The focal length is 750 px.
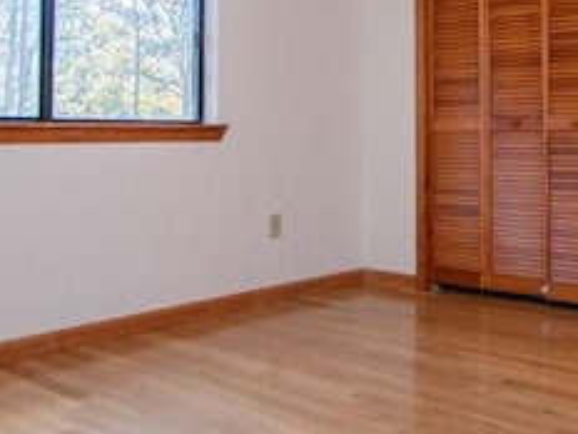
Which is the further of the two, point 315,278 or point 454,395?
point 315,278

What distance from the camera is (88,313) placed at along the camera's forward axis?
3220mm

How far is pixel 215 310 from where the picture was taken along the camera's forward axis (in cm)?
360

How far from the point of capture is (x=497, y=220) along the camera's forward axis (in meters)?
3.64

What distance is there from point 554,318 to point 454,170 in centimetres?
92

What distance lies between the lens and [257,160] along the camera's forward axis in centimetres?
371

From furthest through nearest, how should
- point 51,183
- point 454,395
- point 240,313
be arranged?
point 240,313 > point 51,183 > point 454,395

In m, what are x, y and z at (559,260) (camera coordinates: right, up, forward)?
(1.26, -0.21, 3.39)

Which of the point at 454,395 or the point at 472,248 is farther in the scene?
the point at 472,248

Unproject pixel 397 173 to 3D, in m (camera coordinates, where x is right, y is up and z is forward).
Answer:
(0.60, 0.24, 4.05)

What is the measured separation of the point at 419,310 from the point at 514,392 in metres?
1.22

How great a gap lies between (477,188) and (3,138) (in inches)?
82.5

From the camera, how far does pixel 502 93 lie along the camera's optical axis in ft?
11.6

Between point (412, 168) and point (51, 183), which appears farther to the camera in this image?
point (412, 168)

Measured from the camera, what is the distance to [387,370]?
2677mm

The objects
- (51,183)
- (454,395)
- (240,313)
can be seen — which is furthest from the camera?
(240,313)

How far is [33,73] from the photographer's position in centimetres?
303

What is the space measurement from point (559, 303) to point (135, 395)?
194cm

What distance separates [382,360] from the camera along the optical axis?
2.80 m

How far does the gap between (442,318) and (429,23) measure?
5.00 ft

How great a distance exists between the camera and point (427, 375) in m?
2.59

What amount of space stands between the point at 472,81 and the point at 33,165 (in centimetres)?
201

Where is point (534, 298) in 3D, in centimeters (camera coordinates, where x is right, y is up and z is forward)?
(120, -39, 359)
